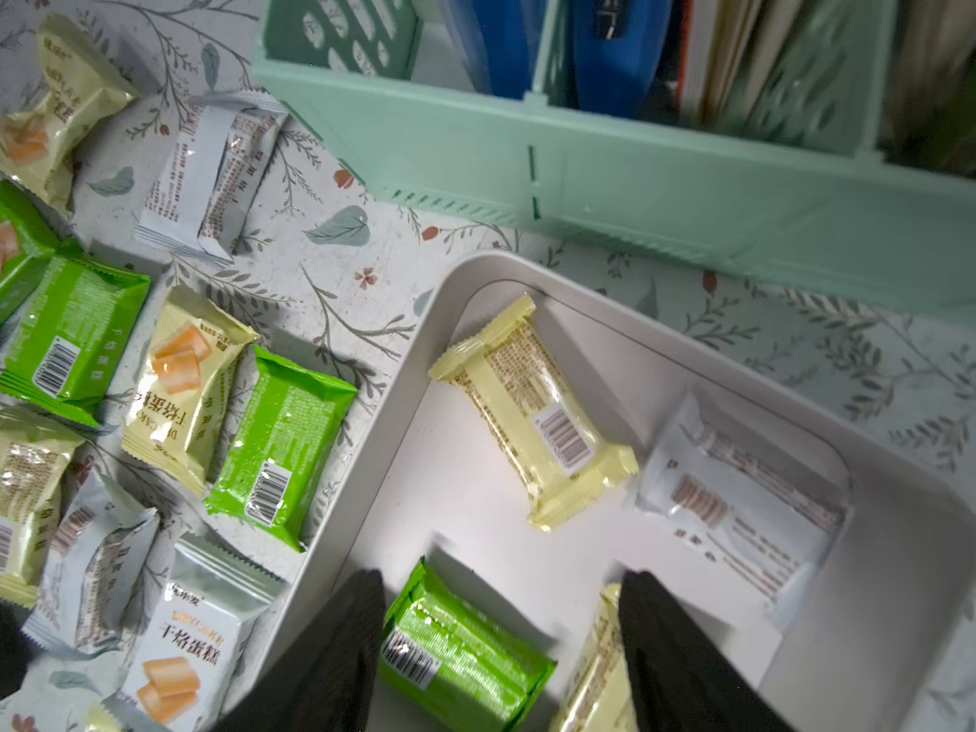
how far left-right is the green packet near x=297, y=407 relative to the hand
9.8 centimetres to the left, more or less.
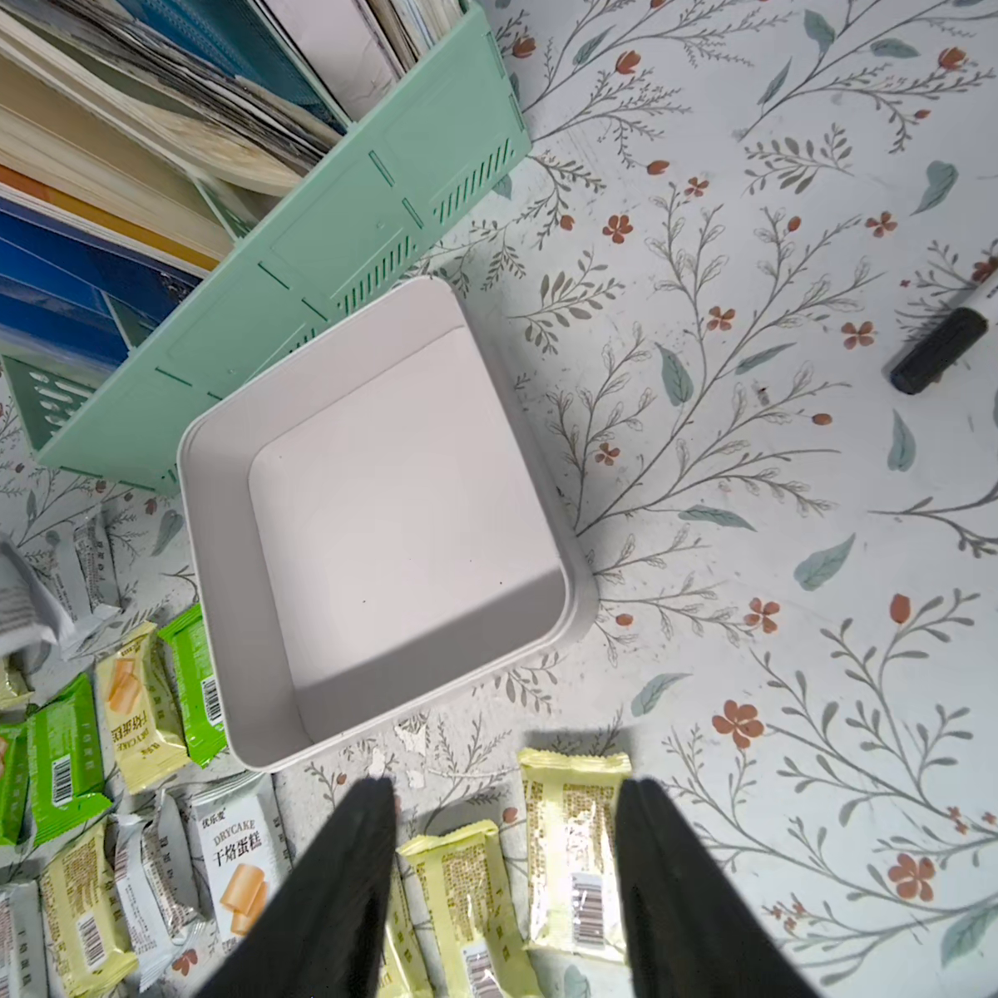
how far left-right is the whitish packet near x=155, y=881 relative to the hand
19.6 centimetres to the left, more or less.
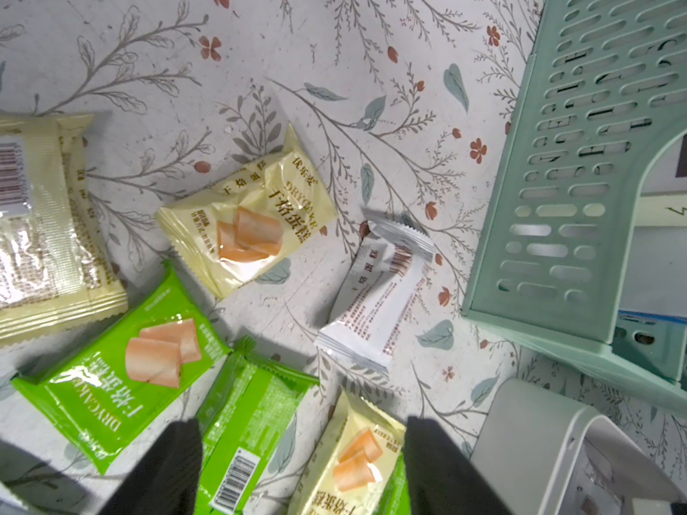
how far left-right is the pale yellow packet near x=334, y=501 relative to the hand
2.0 centimetres to the right, more or less.
